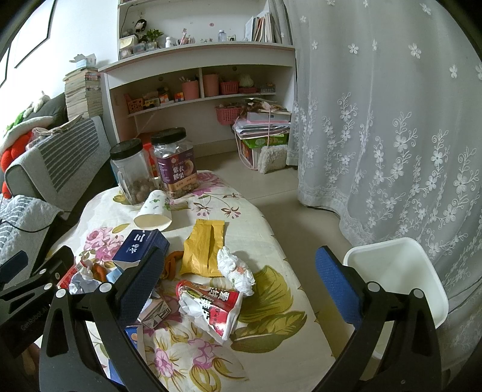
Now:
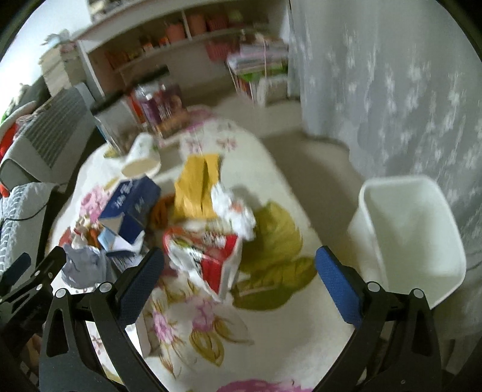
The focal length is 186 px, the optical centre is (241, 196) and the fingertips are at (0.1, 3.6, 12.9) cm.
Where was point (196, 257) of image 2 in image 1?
[205, 305]
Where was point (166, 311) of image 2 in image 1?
[169, 349]
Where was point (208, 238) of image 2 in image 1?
[213, 291]
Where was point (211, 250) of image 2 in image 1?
[216, 301]
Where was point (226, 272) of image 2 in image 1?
[230, 319]
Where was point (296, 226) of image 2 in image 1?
[288, 287]
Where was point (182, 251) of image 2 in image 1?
[192, 299]
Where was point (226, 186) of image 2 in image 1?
[231, 250]
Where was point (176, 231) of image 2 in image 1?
[187, 283]
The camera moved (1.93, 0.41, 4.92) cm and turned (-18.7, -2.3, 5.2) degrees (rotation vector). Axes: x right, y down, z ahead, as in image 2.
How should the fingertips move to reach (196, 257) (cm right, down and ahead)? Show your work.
In image 1: (205, 305)
Lens distortion: large, but it has little effect on this depth
With the camera's turn undone = (205, 305) rotated by (18.7, 2.3, -5.2) degrees = (223, 236)
Parallax in x = 223 − 196 = 27 px
Pixels from centre = 223 − 241 = -18 px
Depth = (focal length × move right − pixels from centre × move ahead) ÷ parallax = (186 × 1.93 − (-18) × 4.92) ÷ 27 = (358.98 − (-88.56)) ÷ 27 = 447.54 ÷ 27 = 16.6 cm
Right of the camera ≈ -4.3 cm
Down from the camera ≈ 5.8 cm
From the fingertips = (right, down, depth) − fingertips = (-4.3, 5.8, 16.6) − (0.1, 3.6, 12.9) = (-4.4, 2.2, 3.7) cm
Between the fingers? no
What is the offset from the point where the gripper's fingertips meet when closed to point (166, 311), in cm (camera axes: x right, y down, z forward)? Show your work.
In image 1: (169, 349)
Lens distortion: too large to triangulate
Depth by eye ≈ 18.4 cm
Right of the camera ≈ -9.3 cm
Down from the camera ≈ 14.3 cm
From the fingertips = (right, down, depth) − fingertips = (-9.3, 14.3, 18.4) − (0.1, 3.6, 12.9) = (-9.4, 10.7, 5.5) cm
Between the fingers? no
